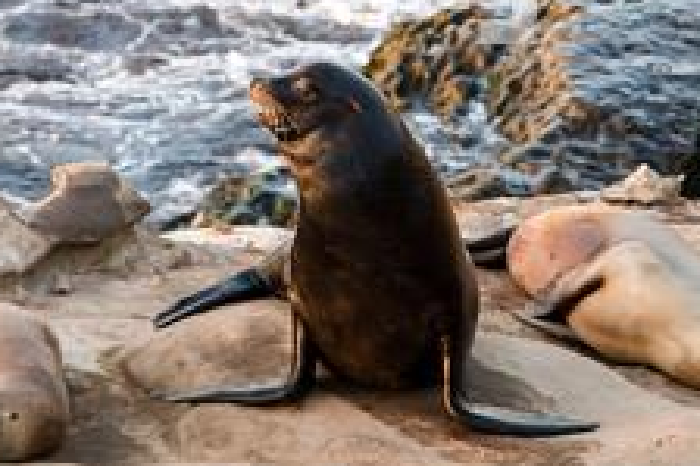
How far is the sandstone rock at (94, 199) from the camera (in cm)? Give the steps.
Edge pixels: (24, 212), (149, 212)
Actual span ≈ 37.6 cm
Span in the image = 149 - 24 = 125 px
Focal length ≈ 2290 px
Distance from the camera = focal length * actual span / span in the image = 2290 * 37.6 / 125 = 688.8 cm
